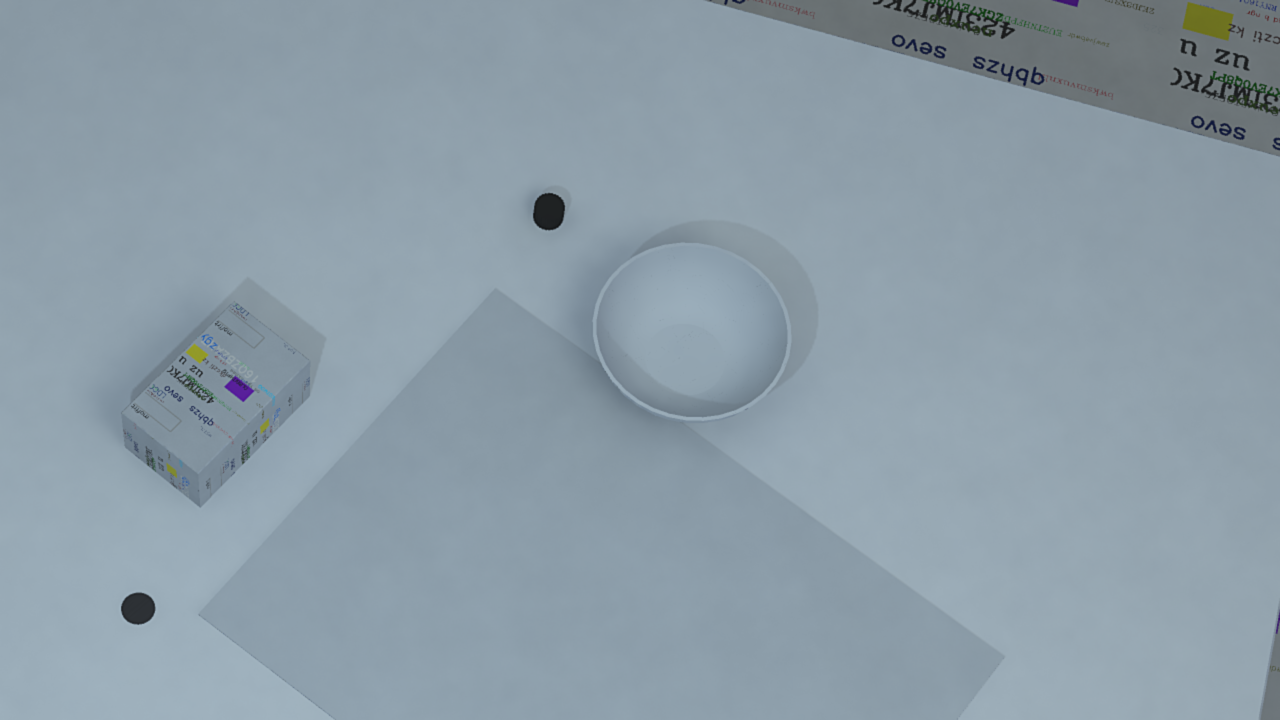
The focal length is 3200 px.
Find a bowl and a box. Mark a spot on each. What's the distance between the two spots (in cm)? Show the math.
Bowl: at (691, 332), depth ≈ 254.6 cm
Box: at (216, 404), depth ≈ 241.4 cm
Offset across the image ≈ 36.5 cm
Depth offset = 254.6 − 241.4 = 13.2 cm
Total distance = √(offset across the image² + depth offset²) = √(36.5² + 13.2²) = 38.8 cm
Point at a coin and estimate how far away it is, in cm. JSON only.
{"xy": [138, 608], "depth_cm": 240.0}
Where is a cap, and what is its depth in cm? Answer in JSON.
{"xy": [549, 211], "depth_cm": 256.9}
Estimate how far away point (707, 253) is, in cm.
252.9
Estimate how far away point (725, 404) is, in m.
2.51
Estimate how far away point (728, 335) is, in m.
2.55
